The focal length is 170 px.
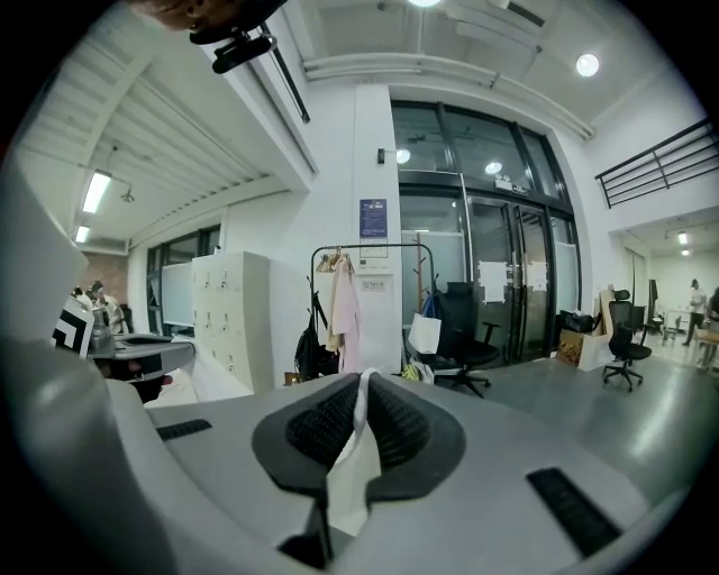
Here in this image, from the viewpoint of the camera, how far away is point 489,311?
2072 mm

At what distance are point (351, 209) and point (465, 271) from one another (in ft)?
5.493

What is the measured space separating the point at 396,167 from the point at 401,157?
0.682m

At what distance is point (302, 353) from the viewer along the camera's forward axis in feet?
4.698

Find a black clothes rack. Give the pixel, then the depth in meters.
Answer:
[363, 302], 1.877 meters

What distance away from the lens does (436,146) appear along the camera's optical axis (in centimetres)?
217.7

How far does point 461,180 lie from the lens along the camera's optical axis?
196.5cm

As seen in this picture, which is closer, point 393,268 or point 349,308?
point 349,308

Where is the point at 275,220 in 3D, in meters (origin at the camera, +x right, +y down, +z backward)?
(-1.136, -0.881, -1.935)

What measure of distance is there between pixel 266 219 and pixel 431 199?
2272mm

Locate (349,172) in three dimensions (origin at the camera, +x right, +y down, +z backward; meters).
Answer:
(-0.186, -1.436, -1.836)

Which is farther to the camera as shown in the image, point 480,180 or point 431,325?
point 480,180

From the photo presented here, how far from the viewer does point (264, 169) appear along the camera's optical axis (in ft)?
5.493

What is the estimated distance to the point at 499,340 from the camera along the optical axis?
6.799 feet

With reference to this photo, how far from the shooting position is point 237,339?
1.510 m

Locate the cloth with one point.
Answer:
[353, 461]

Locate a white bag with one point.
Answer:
(425, 334)

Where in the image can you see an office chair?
(463, 336)

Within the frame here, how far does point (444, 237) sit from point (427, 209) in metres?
0.465

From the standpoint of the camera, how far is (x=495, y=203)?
2.004 m

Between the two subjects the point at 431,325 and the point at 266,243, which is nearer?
the point at 431,325
